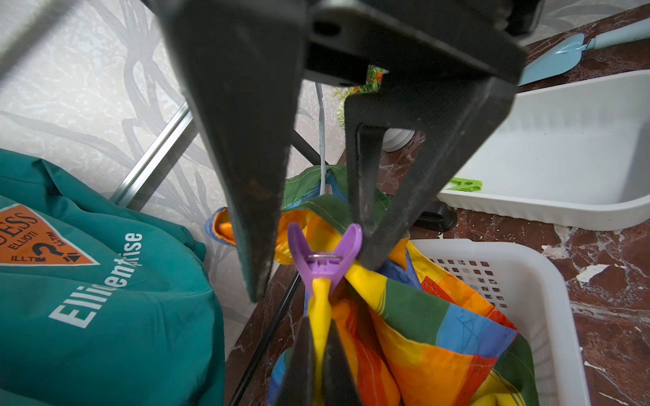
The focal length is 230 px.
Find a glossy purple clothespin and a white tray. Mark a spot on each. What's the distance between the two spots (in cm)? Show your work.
Glossy purple clothespin: pixel (319, 265), depth ≈ 9.8 cm
White tray: pixel (560, 166), depth ≈ 30.0 cm
Gap in the image plane ≈ 32.2 cm
Depth gap = 30.0 - 9.8 = 20.2 cm
Straight-line distance = √(gap in the image plane² + depth gap²) = √(32.2² + 20.2²) = 38.0 cm
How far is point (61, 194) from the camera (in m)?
0.326
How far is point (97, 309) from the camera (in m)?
0.195
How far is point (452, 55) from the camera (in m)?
0.052
